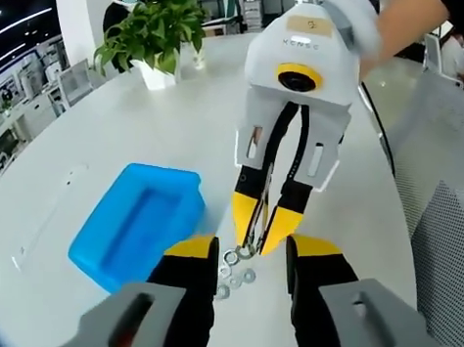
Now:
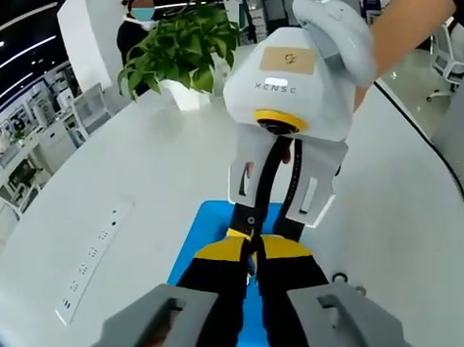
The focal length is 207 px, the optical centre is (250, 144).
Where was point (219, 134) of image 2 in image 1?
[172, 112]
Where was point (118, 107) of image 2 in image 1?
[101, 83]
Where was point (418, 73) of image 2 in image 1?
[408, 83]
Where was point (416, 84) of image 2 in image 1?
[404, 93]
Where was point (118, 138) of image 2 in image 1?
[91, 111]
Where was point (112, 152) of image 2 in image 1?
[82, 124]
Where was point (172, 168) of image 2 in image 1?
[125, 139]
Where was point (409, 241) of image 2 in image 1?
[318, 235]
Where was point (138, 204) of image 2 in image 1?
[90, 168]
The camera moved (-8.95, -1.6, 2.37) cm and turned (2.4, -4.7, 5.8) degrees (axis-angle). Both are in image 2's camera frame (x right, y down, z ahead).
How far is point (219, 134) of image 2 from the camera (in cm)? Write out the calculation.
Same point in image 1: (172, 112)
Lens distortion: too large to triangulate
Depth ≈ 48.4 cm
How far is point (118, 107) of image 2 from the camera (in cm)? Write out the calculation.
Same point in image 1: (101, 83)
Lens distortion: too large to triangulate
Depth ≈ 241.7 cm
